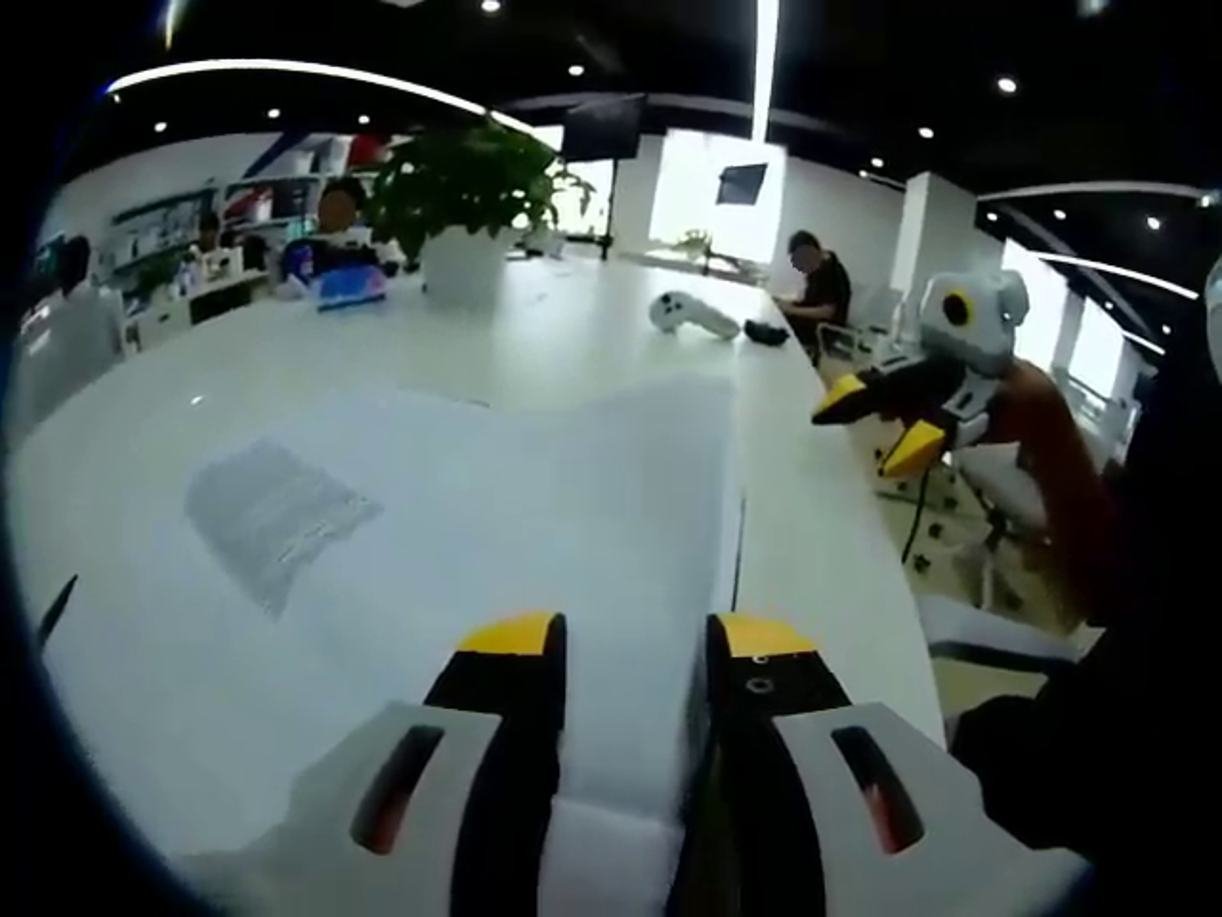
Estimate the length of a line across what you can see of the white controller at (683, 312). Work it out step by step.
Actual size ≈ 11.8 cm
Edge pixels: (649, 308), (731, 319)
Size in pixels = sqrt((731 - 649)^2 + (319 - 308)^2) = 83 px
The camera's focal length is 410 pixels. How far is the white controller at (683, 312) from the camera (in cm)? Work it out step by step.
Depth = focal length * actual size / size in pixels = 410 * 11.8 / 83 = 58.3 cm
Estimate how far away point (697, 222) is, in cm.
448.7
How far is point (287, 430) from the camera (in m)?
0.196
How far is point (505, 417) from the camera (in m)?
0.261
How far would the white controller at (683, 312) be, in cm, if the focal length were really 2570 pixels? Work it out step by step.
Depth = focal length * actual size / size in pixels = 2570 * 11.8 / 83 = 365.4 cm
